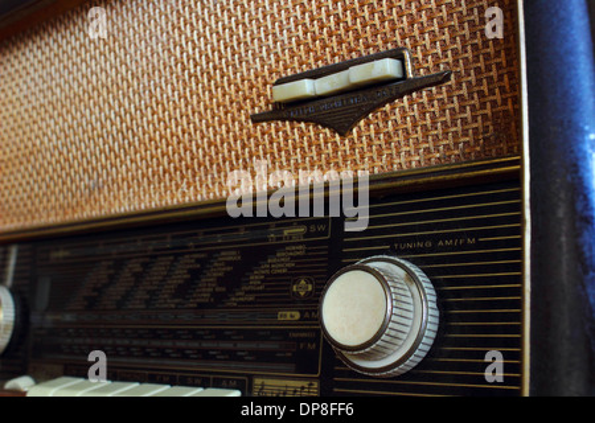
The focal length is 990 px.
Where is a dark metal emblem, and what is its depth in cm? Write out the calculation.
Pixel: (348, 94)
Edge pixels: (253, 115), (448, 70)
Size in pixels = √((448 - 253)² + (115 - 70)²) = 200 px
True size ≈ 8.1 cm
Distance from the camera = focal length × true size / size in pixels = 990 × 8.1 / 200 = 40.1 cm
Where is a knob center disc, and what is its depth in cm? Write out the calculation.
Pixel: (355, 308)
Edge pixels: (345, 345), (364, 271)
Size in pixels = √((364 - 345)² + (345 - 271)²) = 76 px
True size ≈ 2.8 cm
Distance from the camera = focal length × true size / size in pixels = 990 × 2.8 / 76 = 36.5 cm
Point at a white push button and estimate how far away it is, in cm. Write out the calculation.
Pixel: (110, 389)
Edge pixels: (79, 395), (138, 384)
Size in pixels = √((138 - 79)² + (395 - 384)²) = 60 px
True size ≈ 2.6 cm
Distance from the camera = focal length × true size / size in pixels = 990 × 2.6 / 60 = 42.9 cm
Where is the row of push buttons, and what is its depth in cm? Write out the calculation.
Pixel: (119, 390)
Edge pixels: (32, 387), (238, 393)
Size in pixels = √((238 - 32)² + (393 - 387)²) = 206 px
True size ≈ 9.1 cm
Distance from the camera = focal length × true size / size in pixels = 990 × 9.1 / 206 = 43.7 cm
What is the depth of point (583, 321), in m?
0.315
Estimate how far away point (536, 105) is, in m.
0.334
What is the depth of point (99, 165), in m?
0.483
